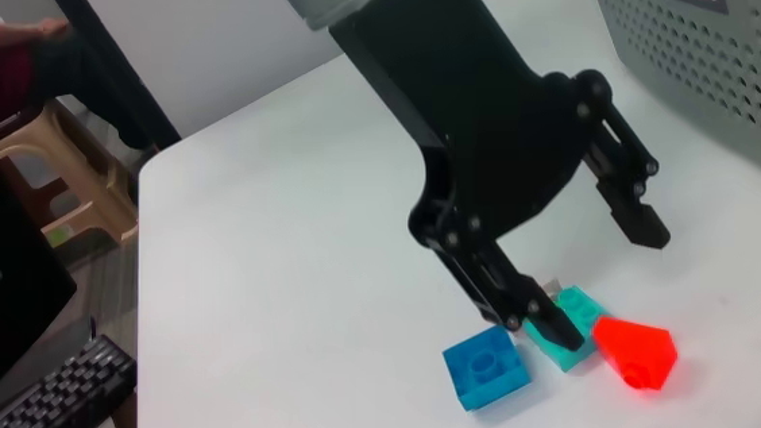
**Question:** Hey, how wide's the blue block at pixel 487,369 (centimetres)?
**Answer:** 3 cm.

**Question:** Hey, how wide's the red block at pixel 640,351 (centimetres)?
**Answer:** 3 cm.

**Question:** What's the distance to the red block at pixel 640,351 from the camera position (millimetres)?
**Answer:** 327 mm.

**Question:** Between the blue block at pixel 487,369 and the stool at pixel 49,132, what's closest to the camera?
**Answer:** The blue block.

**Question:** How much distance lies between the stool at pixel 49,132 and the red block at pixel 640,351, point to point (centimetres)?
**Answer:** 228 cm.

